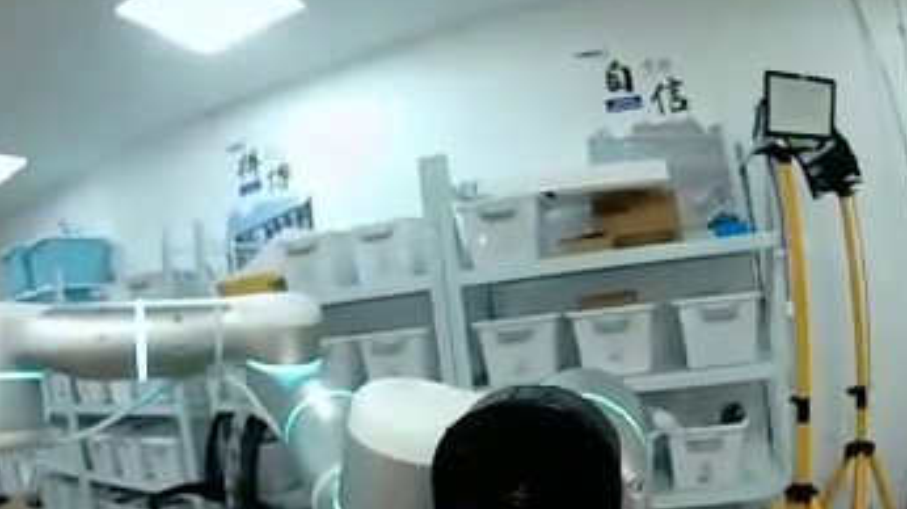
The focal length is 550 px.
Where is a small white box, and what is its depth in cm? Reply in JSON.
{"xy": [520, 345], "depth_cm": 185.7}
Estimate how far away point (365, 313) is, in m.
2.53
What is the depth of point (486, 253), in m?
1.90
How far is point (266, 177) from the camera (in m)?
2.83
